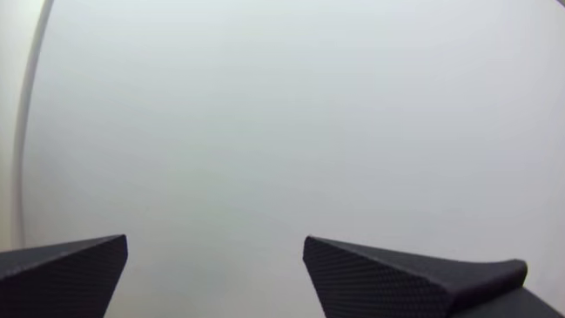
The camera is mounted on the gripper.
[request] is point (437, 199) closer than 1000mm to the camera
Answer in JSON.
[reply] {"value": true}
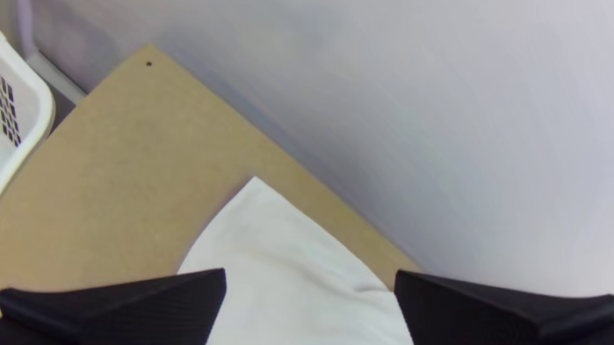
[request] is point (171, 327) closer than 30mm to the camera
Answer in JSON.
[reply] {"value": false}
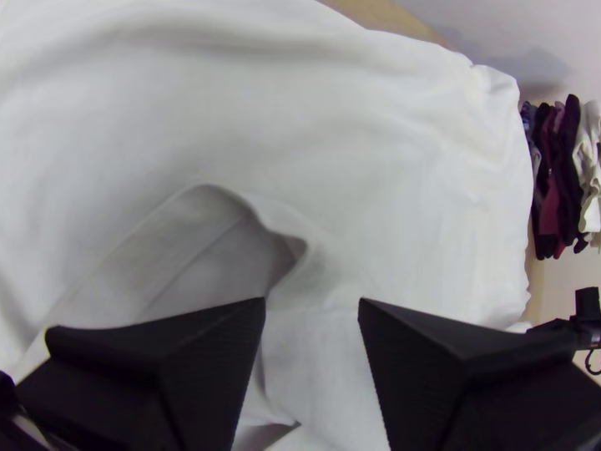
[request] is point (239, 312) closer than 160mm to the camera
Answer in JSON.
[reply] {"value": true}
